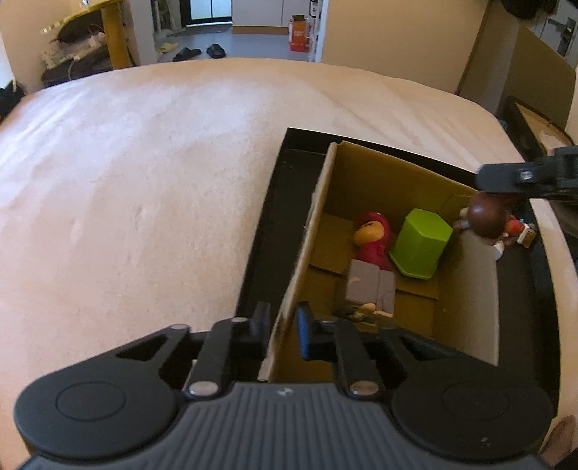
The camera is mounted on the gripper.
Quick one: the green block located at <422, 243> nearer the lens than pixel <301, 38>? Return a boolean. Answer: true
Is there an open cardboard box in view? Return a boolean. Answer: true
